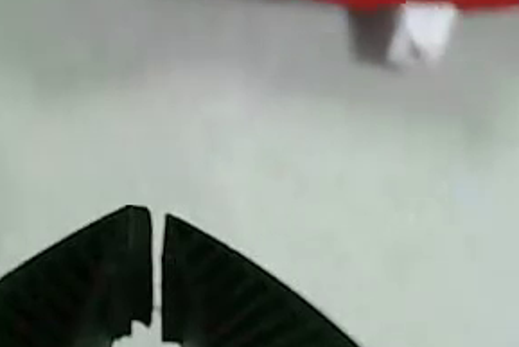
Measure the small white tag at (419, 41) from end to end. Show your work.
Physical size ≈ 1.6 cm
Opposite edges: (415, 64), (428, 3)
Apparent size = sqrt((428 - 415)^2 + (64 - 3)^2) = 62 px
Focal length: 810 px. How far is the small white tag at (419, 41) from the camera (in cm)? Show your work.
Depth = focal length * physical size / apparent size = 810 * 1.6 / 62 = 20.9 cm
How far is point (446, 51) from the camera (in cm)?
21.5
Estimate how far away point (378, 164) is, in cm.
20.5
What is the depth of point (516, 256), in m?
0.208
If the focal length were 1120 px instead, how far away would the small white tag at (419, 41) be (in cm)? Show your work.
Depth = focal length * physical size / apparent size = 1120 * 1.6 / 62 = 28.9 cm
